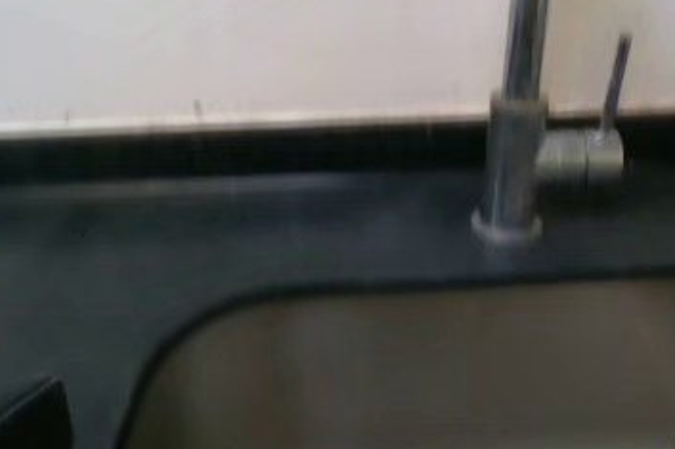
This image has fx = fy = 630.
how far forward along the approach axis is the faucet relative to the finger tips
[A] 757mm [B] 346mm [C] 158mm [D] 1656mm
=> B
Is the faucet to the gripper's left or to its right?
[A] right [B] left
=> A
